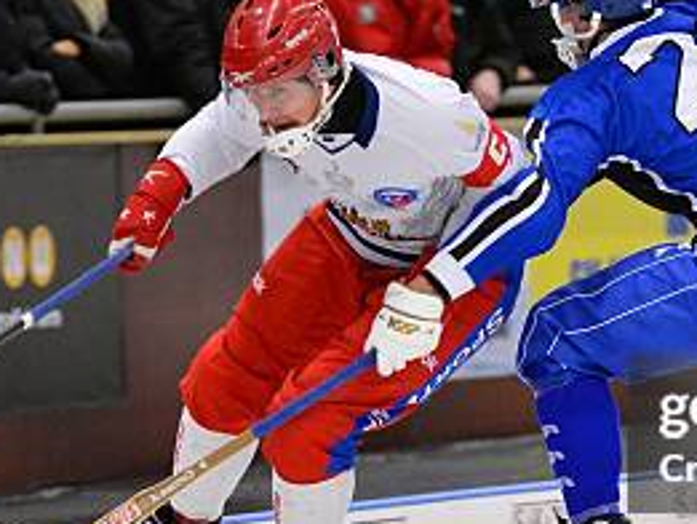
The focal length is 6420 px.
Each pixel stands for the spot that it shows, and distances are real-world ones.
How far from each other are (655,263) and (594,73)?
0.42 m

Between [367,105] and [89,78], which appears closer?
[367,105]

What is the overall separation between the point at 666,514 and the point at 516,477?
1179 mm

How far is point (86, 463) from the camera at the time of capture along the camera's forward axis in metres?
18.4

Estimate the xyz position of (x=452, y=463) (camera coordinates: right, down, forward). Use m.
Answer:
(0.31, 0.60, 19.01)

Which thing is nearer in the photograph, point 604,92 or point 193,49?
point 604,92

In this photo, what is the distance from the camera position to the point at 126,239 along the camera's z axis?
44.7 feet

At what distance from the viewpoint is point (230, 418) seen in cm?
1375

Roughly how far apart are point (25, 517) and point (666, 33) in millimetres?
3884

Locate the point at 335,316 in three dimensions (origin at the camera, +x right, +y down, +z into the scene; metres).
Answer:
(-0.03, 0.12, 13.71)

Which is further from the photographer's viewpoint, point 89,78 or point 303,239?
point 89,78

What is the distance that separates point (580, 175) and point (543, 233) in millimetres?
219

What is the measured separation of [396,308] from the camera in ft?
41.7

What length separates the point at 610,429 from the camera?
1329 centimetres

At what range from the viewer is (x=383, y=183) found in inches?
514

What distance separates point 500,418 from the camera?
2035cm

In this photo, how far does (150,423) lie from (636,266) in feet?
17.9

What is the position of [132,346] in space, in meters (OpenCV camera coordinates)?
(-0.62, 0.24, 18.58)

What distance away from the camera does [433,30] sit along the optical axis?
19878 millimetres

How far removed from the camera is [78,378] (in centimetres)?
1835

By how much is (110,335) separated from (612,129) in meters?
5.21
